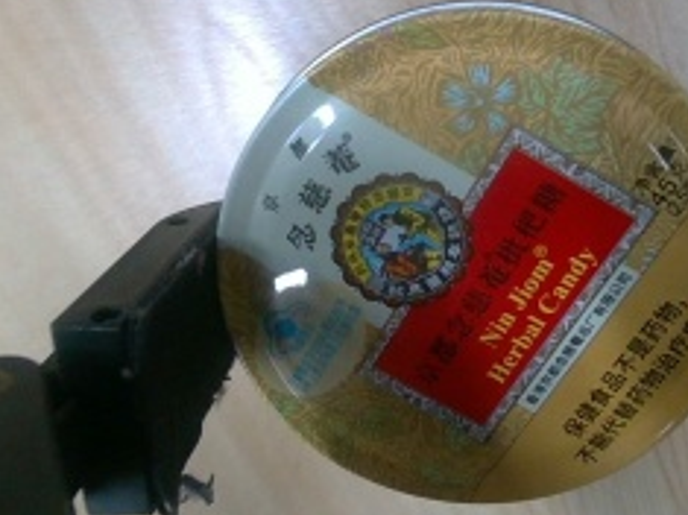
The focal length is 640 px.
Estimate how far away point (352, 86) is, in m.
0.075
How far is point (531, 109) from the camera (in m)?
0.074
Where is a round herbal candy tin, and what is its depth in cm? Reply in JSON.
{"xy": [484, 220], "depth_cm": 7.8}
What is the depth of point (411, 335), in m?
0.082
